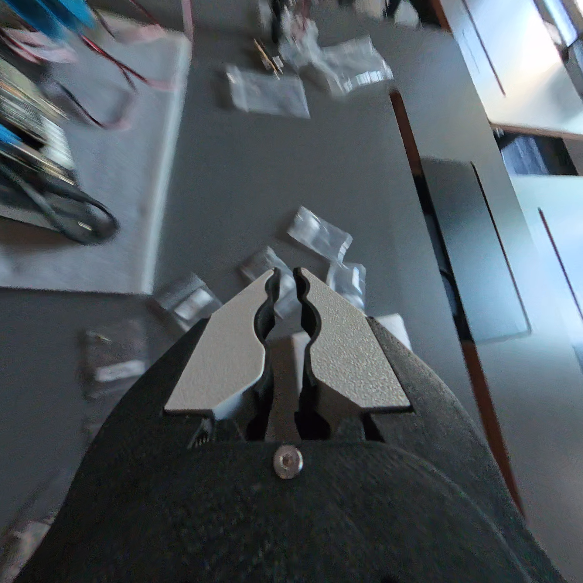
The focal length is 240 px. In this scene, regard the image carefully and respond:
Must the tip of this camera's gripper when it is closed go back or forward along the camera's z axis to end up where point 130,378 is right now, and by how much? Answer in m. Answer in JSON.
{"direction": "forward", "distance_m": 0.041}

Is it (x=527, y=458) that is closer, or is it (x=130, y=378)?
(x=130, y=378)

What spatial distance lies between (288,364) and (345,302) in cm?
14.2

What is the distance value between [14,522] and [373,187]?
1.392 ft

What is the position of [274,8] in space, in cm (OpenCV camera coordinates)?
(-2.0, -32.6, 28.2)

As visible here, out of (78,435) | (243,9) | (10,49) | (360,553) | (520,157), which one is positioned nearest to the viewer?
(360,553)

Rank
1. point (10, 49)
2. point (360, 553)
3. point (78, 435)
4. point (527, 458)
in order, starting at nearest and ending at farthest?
point (360, 553) < point (78, 435) < point (10, 49) < point (527, 458)

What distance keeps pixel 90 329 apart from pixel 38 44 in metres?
0.270

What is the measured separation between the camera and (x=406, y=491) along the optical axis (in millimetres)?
46

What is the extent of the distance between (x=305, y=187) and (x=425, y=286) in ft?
0.596

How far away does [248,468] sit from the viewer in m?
0.049

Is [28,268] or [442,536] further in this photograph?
[28,268]

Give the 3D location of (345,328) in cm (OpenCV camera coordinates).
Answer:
(2.0, 1.4, 9.0)

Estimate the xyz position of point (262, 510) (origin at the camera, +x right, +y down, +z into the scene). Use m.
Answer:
(-0.005, 0.039, 0.044)

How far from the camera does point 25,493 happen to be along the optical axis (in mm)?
165

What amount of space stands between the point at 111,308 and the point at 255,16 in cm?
41.4

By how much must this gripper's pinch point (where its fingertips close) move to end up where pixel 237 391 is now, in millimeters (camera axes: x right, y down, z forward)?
(-13, 41, -85)

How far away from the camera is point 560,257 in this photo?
3.103ft

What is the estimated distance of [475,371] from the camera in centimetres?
27.8

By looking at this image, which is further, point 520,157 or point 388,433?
point 520,157

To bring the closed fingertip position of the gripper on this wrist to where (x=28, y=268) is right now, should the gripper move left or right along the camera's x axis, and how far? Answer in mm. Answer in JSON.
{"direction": "left", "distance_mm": 207}

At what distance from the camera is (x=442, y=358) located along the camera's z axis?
10.60 inches

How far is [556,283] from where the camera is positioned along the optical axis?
90.4cm

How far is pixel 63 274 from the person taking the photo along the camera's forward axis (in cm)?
19.9

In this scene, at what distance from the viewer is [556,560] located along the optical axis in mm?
246

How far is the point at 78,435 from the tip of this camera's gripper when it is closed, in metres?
0.197

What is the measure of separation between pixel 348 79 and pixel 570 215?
1297 mm
